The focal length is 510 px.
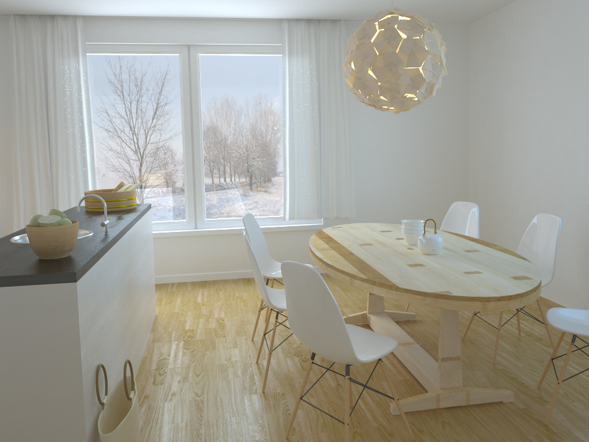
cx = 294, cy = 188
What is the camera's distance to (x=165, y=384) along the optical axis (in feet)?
9.94

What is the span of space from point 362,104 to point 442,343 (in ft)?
10.9

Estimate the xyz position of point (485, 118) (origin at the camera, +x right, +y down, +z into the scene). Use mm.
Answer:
(2021, -742, 5395)

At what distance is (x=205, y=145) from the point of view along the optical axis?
538 cm

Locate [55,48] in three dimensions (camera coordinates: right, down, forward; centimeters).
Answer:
(-231, -135, 492)

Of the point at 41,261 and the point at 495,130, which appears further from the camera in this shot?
the point at 495,130

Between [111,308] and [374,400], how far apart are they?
148 cm

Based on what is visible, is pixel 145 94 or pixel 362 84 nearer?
pixel 362 84

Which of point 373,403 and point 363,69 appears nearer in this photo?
point 373,403

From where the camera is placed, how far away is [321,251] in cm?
322

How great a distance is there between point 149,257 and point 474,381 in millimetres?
2508

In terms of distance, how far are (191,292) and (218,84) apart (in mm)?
2152

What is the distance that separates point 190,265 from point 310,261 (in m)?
1.28

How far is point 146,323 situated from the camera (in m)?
3.70

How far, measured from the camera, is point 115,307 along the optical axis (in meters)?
2.61

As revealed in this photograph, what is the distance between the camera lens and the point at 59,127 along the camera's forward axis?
16.3 ft

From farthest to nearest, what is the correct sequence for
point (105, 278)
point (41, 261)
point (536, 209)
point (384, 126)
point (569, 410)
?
point (384, 126), point (536, 209), point (569, 410), point (105, 278), point (41, 261)

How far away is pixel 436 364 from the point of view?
2.99m

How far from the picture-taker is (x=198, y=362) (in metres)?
3.33

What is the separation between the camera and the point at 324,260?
117 inches

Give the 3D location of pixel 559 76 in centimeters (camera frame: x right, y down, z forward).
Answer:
(220, -94, 423)

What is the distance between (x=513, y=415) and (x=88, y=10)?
15.3 ft

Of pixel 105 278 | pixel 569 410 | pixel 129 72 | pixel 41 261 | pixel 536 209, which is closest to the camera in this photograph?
pixel 41 261
